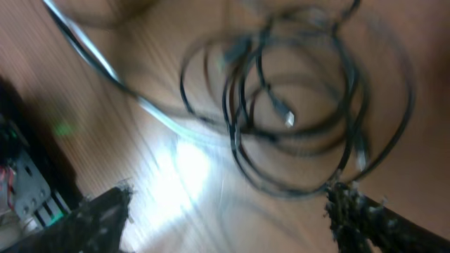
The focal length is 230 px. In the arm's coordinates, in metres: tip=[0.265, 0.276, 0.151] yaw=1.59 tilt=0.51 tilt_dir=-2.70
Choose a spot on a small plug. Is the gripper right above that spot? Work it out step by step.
Small plug: pixel (288, 120)
Where the gripper would land: (256, 161)
Error right in the picture ~ 0.034 m
Error up in the picture ~ 0.045 m
Picture right, in the arm's axes = (cos(yaw), sin(yaw)) = (cos(1.59), sin(1.59)) = (-0.019, 1.000)
Picture up, in the arm's axes = (-sin(yaw), cos(yaw)) = (-1.000, -0.019)
Move = error right * picture right + error up * picture up = 0.034 * (-0.019, 1.000) + 0.045 * (-1.000, -0.019) = (-0.046, 0.033) m
New position = tip + move = (0.265, 0.276) + (-0.046, 0.033) = (0.219, 0.309) m
Distance to move = sqrt((-0.046)**2 + 0.033**2) = 0.057 m
Lined up (within 0.02 m)? 0.057 >= 0.02, so no
